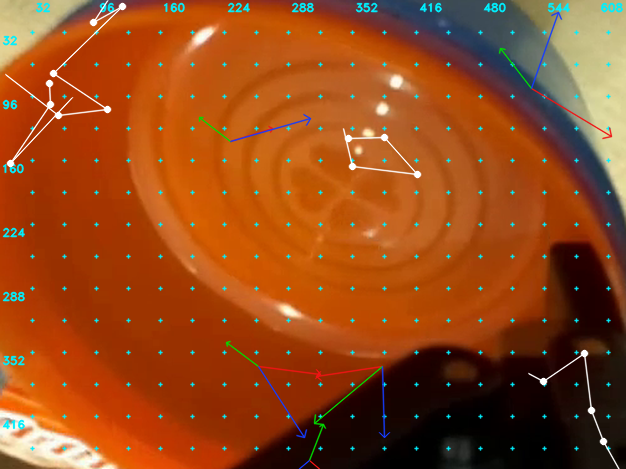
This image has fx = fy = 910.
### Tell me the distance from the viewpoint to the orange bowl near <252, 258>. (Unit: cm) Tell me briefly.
Around 21.2 centimeters.

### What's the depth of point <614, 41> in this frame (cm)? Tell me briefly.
Somewhere near 19.3 centimeters.

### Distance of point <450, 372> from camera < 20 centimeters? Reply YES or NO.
YES.

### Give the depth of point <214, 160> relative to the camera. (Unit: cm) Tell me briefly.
It's roughly 19.9 centimeters from the lens.

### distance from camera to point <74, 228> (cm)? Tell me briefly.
About 19.4 centimeters from the camera.

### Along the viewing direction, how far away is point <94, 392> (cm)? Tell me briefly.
It's 19.7 centimeters away.

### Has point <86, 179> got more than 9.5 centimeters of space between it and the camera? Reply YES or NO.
YES.

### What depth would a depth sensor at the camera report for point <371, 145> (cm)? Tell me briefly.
19.0 centimeters, roughly.

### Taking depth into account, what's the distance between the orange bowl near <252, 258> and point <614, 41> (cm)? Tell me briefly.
Close to 9.5 centimeters.

